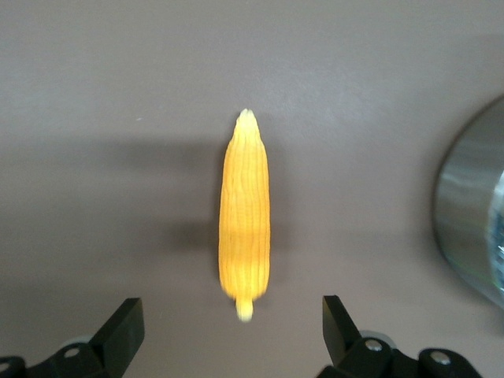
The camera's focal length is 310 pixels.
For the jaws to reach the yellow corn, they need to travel 0.3 cm right, 1.9 cm up and 10.9 cm forward.
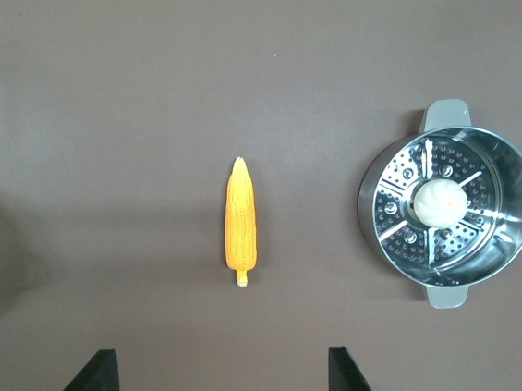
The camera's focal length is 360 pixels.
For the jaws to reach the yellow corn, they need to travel 0.3 cm right, 3.0 cm up and 39.9 cm forward.
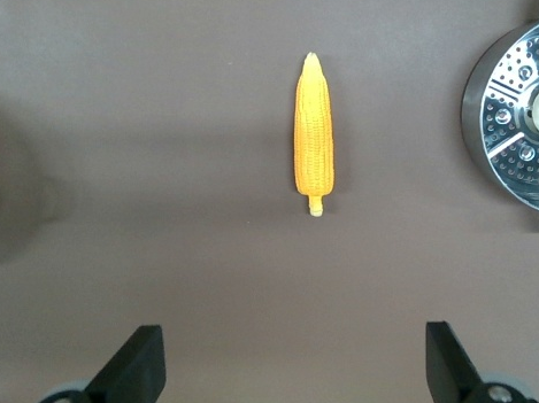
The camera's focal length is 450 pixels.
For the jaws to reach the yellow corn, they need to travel 0.0 cm right, 6.7 cm up and 39.4 cm forward.
